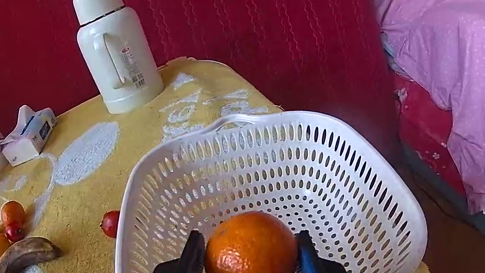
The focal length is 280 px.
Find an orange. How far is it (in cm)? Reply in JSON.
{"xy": [250, 249], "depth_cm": 10.1}
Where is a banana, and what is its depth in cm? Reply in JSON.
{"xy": [34, 249], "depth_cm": 23.2}
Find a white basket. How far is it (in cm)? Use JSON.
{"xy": [307, 168], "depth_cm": 23.3}
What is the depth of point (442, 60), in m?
0.758
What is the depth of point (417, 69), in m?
0.917
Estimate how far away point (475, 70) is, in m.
0.621
